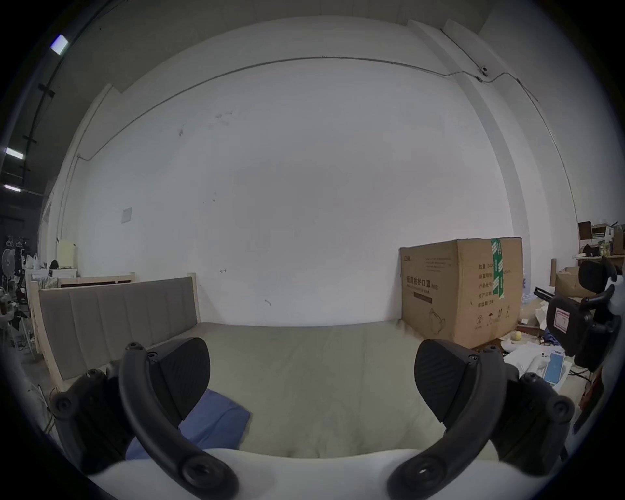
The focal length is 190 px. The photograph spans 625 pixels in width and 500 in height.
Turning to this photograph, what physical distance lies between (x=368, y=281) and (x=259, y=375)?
880mm

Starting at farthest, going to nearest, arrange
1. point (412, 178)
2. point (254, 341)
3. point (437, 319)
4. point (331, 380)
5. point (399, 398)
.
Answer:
point (412, 178), point (254, 341), point (437, 319), point (331, 380), point (399, 398)

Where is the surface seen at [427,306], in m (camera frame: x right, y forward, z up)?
(0.590, 0.810, -0.288)

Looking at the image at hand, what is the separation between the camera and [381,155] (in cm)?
123.1

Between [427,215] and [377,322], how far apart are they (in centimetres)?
86.2

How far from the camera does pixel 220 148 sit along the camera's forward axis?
4.293 ft

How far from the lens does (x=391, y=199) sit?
1211 millimetres

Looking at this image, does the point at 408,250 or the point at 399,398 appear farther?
the point at 408,250

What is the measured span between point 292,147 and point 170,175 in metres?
1.194

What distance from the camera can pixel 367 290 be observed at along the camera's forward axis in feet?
3.889

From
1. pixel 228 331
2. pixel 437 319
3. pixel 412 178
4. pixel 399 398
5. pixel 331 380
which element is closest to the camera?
pixel 399 398

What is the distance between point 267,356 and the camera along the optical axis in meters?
0.753

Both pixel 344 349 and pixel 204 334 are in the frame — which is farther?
pixel 204 334

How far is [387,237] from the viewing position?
1.199 meters

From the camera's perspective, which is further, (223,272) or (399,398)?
(223,272)

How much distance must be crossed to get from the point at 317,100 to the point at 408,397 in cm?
201.6

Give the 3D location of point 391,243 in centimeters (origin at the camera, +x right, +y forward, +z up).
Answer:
(54.1, 119.5, 4.9)

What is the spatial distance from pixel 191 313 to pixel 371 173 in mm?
1669

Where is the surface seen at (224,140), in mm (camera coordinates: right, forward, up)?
(-774, 1313, 966)

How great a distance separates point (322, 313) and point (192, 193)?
140.3 centimetres

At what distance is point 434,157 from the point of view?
3.961 feet

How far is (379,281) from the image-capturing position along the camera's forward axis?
3.888 ft

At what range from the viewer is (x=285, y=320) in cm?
119.8
